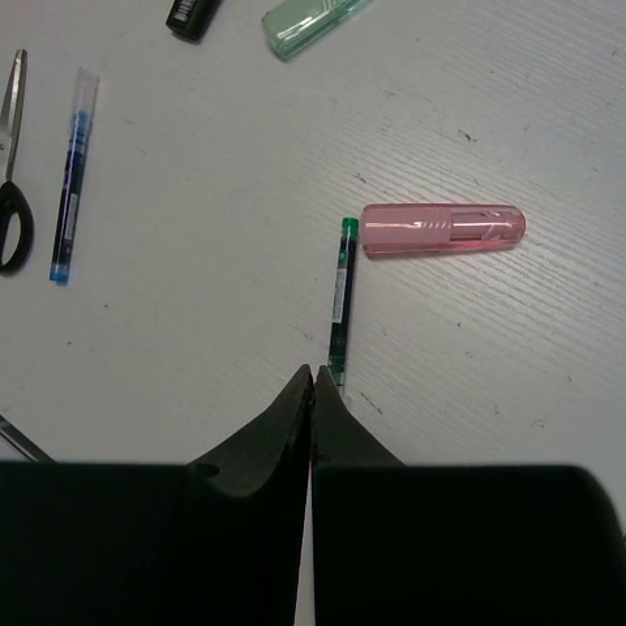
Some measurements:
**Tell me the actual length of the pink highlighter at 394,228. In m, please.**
0.085 meters

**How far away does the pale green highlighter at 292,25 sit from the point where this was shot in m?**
0.300 meters

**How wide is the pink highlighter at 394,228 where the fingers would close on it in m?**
0.025 meters

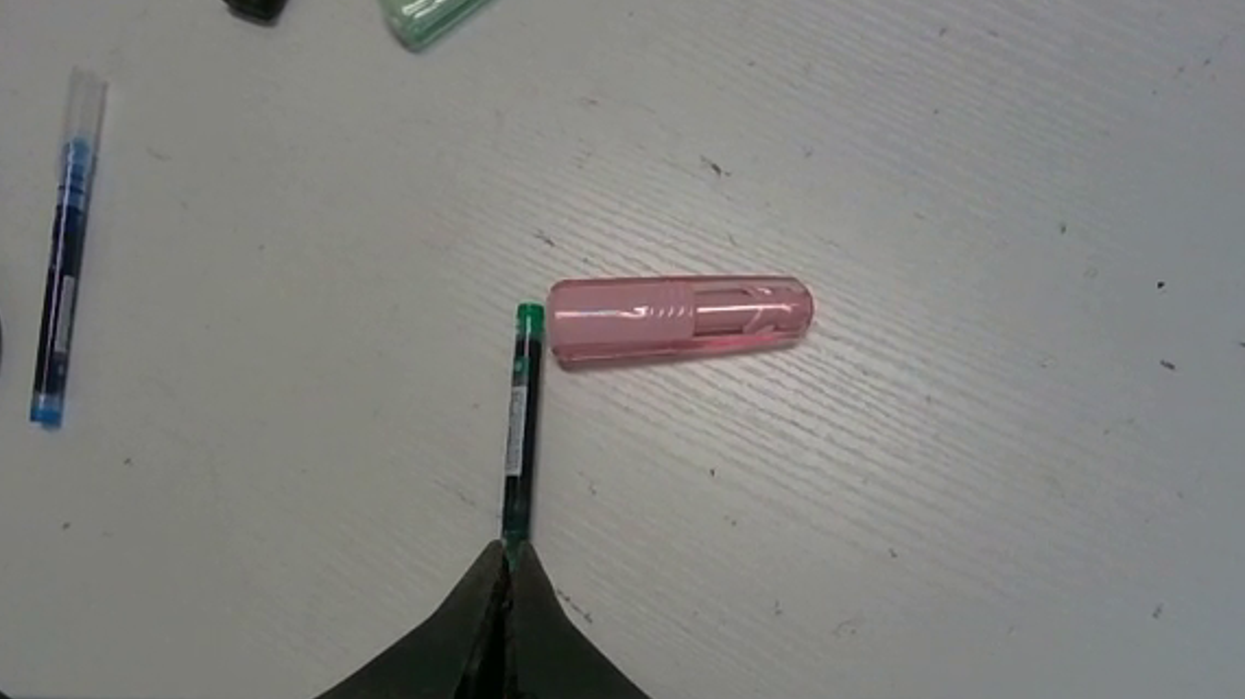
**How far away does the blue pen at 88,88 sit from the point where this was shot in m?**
0.343 meters

